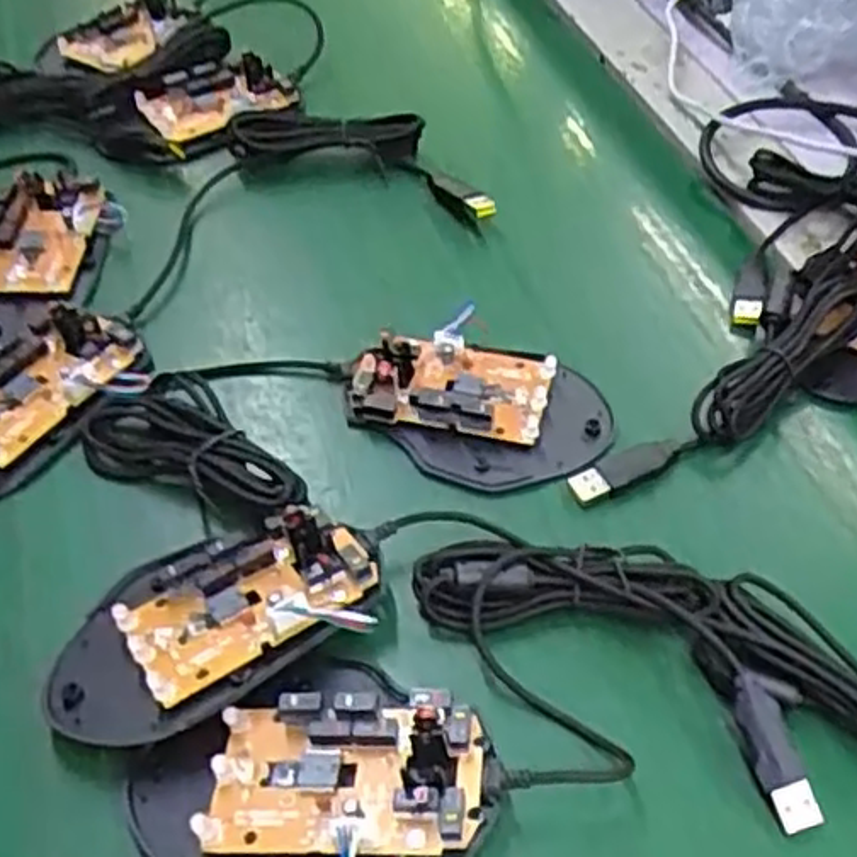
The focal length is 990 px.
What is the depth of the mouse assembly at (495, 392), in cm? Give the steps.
Opposite edges: (383, 331), (585, 467)
Actual span ≈ 10.0 cm
Apparent span = √((585 − 383)² + (467 − 331)²) = 244 px
Distance from the camera = focal length × actual span / apparent span = 990 × 10.0 / 244 = 40.6 cm
